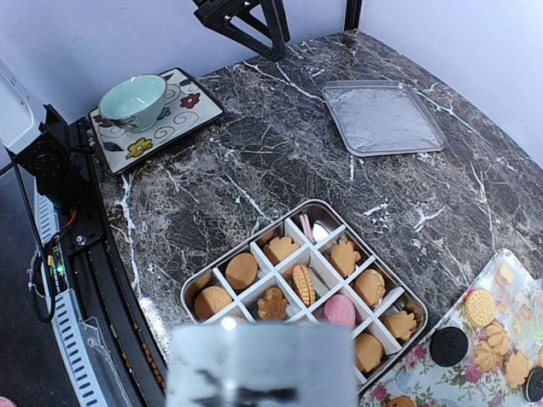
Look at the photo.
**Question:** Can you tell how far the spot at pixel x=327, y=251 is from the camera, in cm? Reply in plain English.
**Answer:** It's about 31cm away.

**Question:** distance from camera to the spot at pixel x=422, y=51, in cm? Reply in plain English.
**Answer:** 57cm from the camera.

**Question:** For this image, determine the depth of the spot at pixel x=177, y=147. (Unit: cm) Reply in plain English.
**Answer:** It's about 44cm away.

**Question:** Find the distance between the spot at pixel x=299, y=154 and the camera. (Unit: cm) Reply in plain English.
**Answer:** About 42cm from the camera.

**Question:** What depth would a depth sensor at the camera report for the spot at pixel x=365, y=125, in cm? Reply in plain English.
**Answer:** Depth: 45cm.

